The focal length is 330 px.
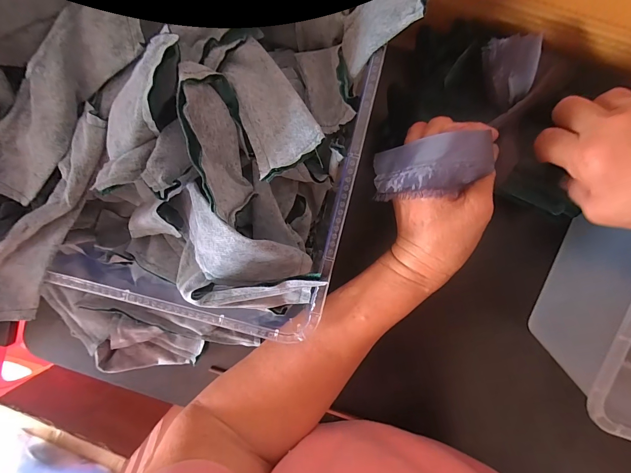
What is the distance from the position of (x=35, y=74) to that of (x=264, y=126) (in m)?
0.167

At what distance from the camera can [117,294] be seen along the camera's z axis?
0.844 ft

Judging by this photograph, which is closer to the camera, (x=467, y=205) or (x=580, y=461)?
(x=467, y=205)

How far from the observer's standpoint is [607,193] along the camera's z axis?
0.719ft

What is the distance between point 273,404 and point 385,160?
21.0cm

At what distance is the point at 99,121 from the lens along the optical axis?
0.770 ft

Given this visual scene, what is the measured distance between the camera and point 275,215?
0.894 ft

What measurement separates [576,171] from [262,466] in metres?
0.315

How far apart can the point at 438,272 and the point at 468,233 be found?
37mm

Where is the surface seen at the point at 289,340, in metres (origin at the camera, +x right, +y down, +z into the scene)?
(-0.021, 0.081, 0.254)

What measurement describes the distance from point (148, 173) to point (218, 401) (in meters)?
0.183

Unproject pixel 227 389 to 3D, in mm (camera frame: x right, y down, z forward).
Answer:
(-71, 125, 265)

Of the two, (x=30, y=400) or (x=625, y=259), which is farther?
(x=30, y=400)

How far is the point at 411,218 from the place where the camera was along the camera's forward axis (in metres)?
0.248

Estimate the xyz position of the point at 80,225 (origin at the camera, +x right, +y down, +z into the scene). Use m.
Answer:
(-0.224, -0.011, 0.310)

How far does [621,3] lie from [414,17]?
16.2cm

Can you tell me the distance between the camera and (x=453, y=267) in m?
0.251

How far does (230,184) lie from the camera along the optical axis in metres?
0.248

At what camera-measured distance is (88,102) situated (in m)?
0.248

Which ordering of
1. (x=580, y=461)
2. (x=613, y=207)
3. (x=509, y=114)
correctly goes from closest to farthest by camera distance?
(x=613, y=207) → (x=509, y=114) → (x=580, y=461)

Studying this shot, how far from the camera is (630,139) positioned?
0.677 ft

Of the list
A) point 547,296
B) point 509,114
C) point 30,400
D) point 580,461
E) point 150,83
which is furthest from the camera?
point 30,400

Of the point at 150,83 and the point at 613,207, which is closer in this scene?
the point at 150,83
